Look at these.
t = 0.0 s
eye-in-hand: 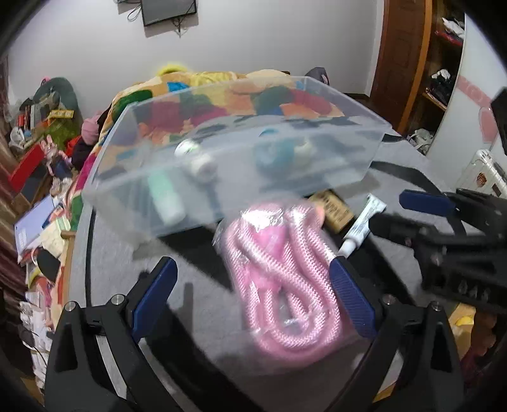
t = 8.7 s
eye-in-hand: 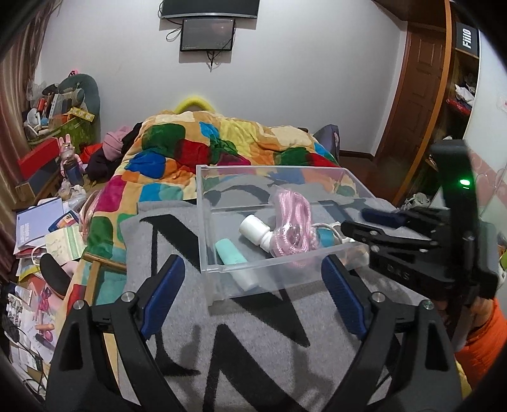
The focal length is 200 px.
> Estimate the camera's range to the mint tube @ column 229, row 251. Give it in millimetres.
224 millimeters
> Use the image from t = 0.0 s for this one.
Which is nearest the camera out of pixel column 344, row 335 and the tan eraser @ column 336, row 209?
pixel column 344, row 335
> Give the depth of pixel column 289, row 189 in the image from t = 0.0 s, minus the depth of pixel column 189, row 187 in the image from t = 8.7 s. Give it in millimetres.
-427 millimeters
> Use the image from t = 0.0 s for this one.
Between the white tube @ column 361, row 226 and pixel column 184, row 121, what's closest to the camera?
the white tube @ column 361, row 226
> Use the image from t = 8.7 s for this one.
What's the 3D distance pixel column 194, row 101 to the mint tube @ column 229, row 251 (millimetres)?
1537 millimeters
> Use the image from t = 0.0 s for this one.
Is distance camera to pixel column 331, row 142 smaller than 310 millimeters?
yes
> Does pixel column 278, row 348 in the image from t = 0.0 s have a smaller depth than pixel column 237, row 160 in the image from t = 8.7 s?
yes
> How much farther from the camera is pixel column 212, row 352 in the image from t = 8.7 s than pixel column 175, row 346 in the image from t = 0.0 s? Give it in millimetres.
44 millimeters
